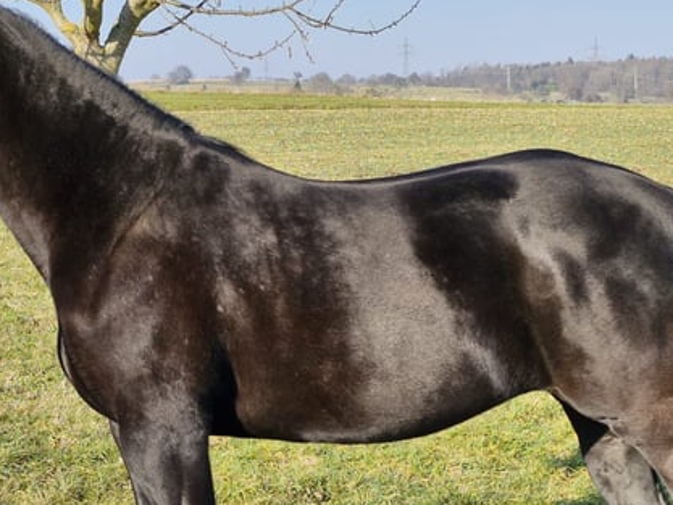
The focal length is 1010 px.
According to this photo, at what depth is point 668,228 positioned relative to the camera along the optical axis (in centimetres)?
341

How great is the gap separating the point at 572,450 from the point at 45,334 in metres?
5.28

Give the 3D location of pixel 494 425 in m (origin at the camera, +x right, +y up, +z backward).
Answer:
(1.11, -1.22, -7.15)

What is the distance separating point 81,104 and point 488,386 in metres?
1.68

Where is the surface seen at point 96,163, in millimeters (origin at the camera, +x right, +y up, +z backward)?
(-824, 304, -3469)

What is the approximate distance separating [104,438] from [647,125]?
44.5 m

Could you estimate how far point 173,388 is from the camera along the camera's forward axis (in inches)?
130

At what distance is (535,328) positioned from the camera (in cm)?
335

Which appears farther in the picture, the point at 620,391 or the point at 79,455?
the point at 79,455

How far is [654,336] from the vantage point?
10.8ft

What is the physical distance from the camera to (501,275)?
333cm

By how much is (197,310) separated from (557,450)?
3952 mm

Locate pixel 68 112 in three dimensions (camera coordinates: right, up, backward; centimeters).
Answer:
(-92, 48, -349)

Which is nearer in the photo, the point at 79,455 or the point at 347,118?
the point at 79,455

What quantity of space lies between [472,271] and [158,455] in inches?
47.0

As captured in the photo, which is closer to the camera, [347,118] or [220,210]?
[220,210]

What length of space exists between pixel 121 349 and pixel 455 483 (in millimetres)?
3210

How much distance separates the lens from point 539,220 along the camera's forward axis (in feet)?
11.0

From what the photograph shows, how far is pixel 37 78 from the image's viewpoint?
3469 mm

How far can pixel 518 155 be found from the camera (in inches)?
143

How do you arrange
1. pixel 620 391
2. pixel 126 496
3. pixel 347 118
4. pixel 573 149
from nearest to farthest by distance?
pixel 620 391 → pixel 126 496 → pixel 573 149 → pixel 347 118

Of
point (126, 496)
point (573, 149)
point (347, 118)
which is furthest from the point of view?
point (347, 118)

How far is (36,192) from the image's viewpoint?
349 centimetres
